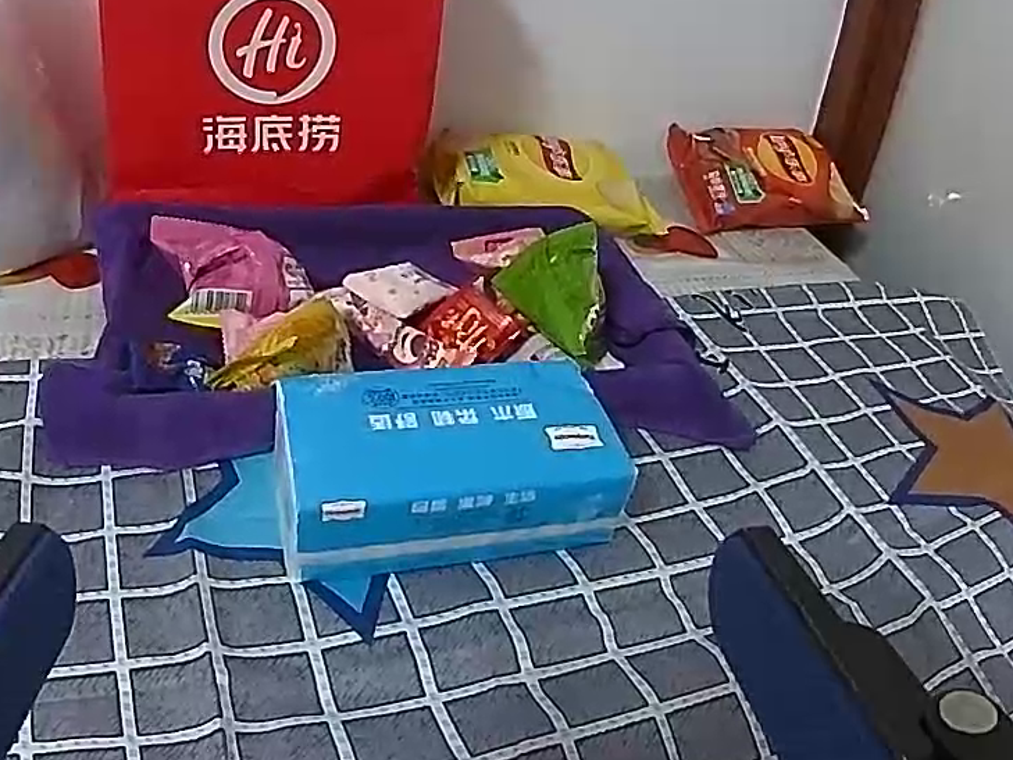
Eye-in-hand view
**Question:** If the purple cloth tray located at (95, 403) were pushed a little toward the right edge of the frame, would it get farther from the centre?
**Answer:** no

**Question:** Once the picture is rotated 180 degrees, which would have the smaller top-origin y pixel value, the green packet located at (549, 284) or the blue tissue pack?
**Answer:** the blue tissue pack

